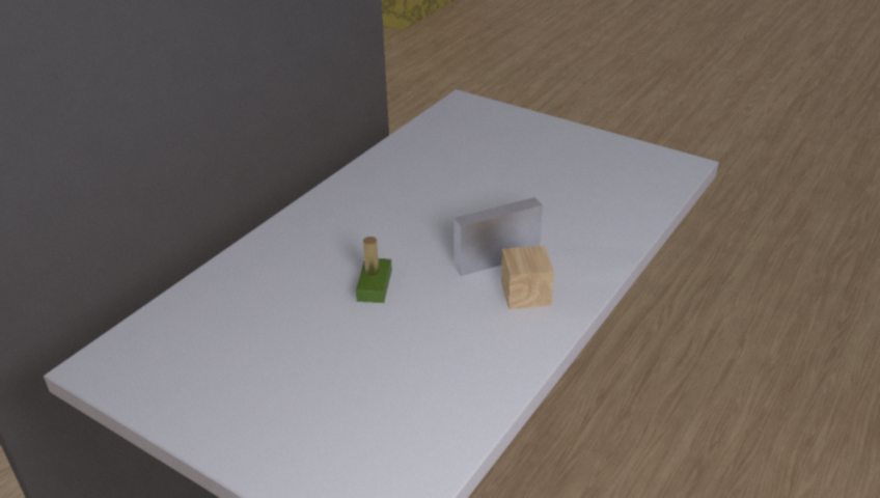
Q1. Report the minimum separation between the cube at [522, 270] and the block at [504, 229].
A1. 35 mm

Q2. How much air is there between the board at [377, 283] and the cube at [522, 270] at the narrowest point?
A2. 149 mm

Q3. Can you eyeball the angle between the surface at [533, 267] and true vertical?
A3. 89°

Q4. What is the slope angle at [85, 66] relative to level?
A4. 90°

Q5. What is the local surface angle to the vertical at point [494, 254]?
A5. 0°

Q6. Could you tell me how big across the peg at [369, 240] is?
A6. 18 mm

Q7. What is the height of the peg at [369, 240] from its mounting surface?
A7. 51 mm

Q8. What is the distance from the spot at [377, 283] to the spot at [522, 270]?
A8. 190 mm

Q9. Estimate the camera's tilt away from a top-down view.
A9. 54°

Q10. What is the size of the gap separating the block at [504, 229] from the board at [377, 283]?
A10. 85 mm

